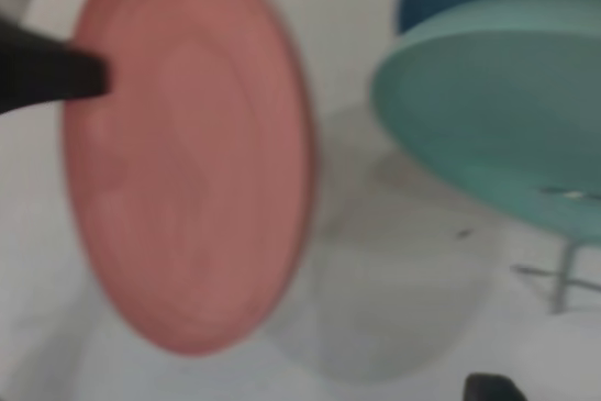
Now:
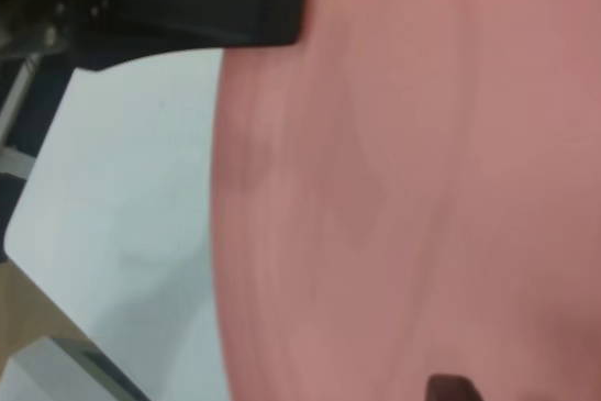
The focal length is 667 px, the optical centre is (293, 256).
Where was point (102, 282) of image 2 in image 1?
[17, 355]
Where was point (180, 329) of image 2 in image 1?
[93, 387]
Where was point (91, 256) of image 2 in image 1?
[5, 332]
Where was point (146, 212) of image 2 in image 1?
[55, 285]
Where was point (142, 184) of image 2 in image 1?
[49, 259]
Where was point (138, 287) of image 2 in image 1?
[52, 354]
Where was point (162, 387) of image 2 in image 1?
out of view
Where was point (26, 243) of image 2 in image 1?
out of view
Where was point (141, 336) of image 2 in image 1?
[57, 400]
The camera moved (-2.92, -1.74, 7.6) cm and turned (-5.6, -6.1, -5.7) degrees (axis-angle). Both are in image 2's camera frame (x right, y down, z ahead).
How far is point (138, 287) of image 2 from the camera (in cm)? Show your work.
Same point in image 1: (52, 354)
Lens distortion: small
Without the rotation = (52, 354) rotated by (5.6, 6.1, 5.7) degrees = (126, 266)
Parallax in y = 266 − 287 = -21 px
Pixels from centre = 266 − 256 = 10 px
Depth = (focal length × move down − pixels from centre × move ahead) / parallax = (667 × (-1.74) − 10 × 7.6) / (-21) = (-1160.58 − 76) / (-21) = -1236.58 / (-21) = 58.9 cm
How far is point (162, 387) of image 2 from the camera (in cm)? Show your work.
Same point in image 1: out of view, so can't triangulate
Depth ≈ 54.1 cm
